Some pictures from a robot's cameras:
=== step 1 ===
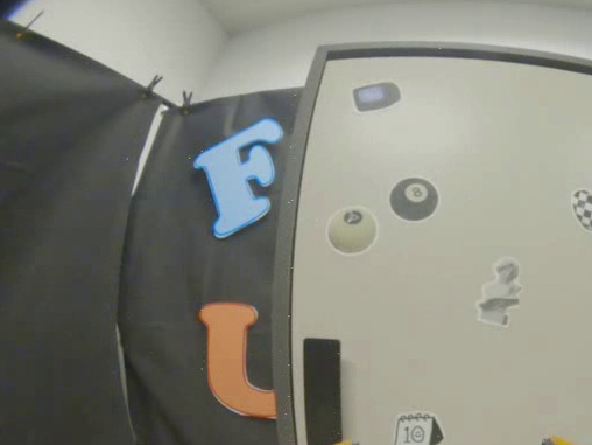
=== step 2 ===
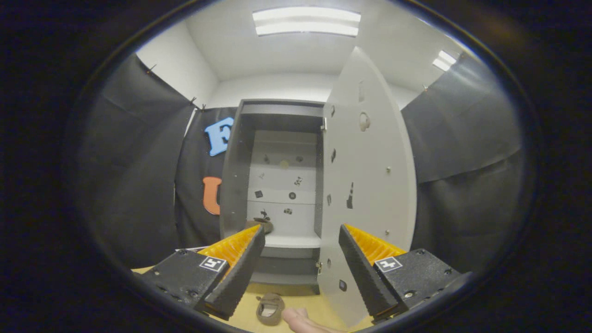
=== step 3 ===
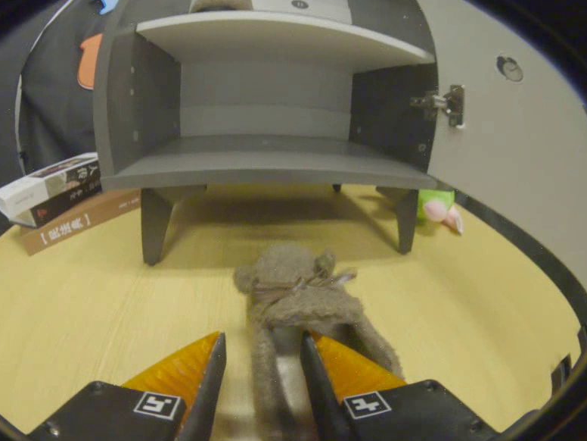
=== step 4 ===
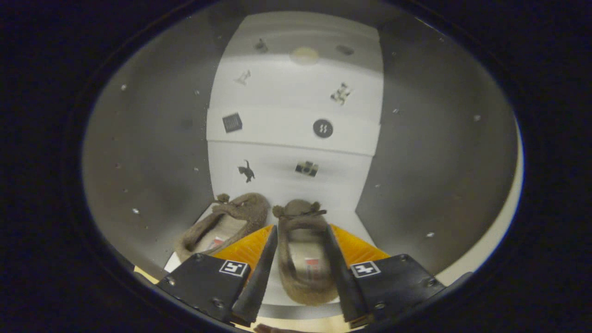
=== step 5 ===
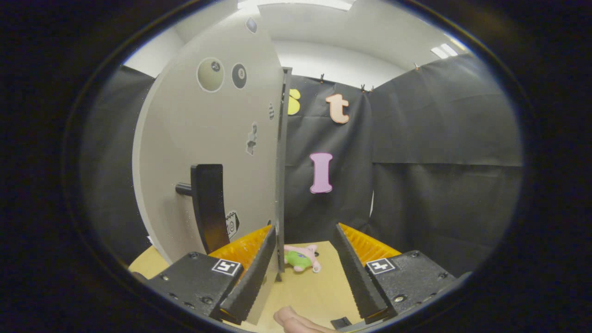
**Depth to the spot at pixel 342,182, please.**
972 millimeters

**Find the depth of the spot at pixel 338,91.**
976 millimeters

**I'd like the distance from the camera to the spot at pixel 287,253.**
554 millimeters

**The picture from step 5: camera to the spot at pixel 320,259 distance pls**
648 millimeters

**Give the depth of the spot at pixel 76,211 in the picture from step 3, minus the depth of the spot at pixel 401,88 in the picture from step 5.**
-377 millimeters

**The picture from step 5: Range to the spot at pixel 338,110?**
970 millimeters

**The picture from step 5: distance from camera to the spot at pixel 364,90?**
1002 millimeters

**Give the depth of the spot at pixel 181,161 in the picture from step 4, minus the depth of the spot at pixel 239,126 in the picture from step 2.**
-369 millimeters

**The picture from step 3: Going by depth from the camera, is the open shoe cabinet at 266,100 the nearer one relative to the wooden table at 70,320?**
No

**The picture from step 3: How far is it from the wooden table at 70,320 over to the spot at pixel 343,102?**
562 millimeters

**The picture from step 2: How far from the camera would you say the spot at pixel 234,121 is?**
520 millimeters

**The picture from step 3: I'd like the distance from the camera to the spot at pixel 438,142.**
225 millimeters

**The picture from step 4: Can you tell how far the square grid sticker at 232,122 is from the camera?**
247 millimeters

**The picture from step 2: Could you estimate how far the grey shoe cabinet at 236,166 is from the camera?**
567 millimeters

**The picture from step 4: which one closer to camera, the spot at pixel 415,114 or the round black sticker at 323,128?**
The spot at pixel 415,114

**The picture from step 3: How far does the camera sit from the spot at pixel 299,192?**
466 millimeters

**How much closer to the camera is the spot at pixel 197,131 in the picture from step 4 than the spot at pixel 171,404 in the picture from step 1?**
687 millimeters

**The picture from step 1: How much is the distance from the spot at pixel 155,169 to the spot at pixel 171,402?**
810 millimeters

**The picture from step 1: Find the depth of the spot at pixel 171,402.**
905 millimeters

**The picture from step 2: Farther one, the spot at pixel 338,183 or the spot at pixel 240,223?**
The spot at pixel 240,223

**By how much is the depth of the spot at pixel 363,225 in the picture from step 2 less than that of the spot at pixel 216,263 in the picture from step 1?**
788 millimeters

